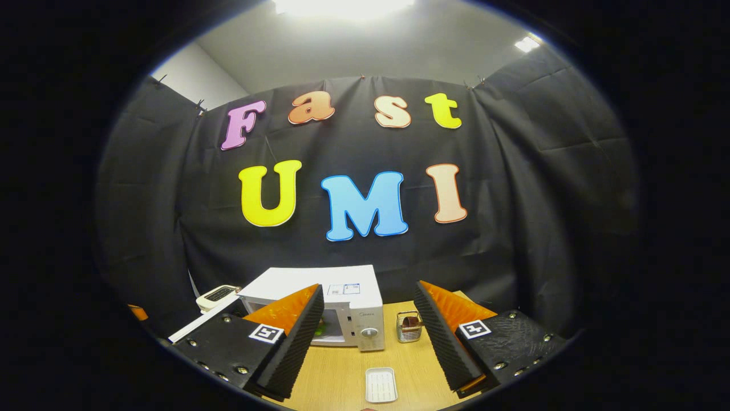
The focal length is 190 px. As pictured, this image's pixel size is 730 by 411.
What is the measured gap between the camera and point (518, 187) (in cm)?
66.3

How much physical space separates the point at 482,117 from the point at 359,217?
3.143 feet

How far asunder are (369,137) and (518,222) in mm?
864

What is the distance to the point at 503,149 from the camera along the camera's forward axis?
727 mm

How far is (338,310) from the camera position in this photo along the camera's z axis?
379 millimetres

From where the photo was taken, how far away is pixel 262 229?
69.5cm

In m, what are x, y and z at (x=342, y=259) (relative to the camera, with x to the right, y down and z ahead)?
(-0.102, 0.239, 0.744)

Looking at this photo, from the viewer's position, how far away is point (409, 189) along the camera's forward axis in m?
0.78

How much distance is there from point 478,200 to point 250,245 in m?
1.11

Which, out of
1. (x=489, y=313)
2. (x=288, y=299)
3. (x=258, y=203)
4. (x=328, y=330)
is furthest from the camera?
(x=258, y=203)

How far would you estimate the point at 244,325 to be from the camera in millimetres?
61

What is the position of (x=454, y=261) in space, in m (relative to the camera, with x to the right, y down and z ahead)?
(0.416, 0.276, 0.761)

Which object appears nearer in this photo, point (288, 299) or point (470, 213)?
point (288, 299)

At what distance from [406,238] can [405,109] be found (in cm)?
72.3

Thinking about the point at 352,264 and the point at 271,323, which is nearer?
the point at 271,323

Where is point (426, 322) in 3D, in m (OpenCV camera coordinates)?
(0.044, 0.093, 0.104)

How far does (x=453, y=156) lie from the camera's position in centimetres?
79.3

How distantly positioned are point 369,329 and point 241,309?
0.36 m

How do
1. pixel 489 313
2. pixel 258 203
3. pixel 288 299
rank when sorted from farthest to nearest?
pixel 258 203 > pixel 288 299 > pixel 489 313

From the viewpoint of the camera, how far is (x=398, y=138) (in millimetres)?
772

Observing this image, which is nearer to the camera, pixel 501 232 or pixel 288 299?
pixel 288 299

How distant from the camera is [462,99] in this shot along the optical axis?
2.620 ft

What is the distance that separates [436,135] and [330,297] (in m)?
0.89
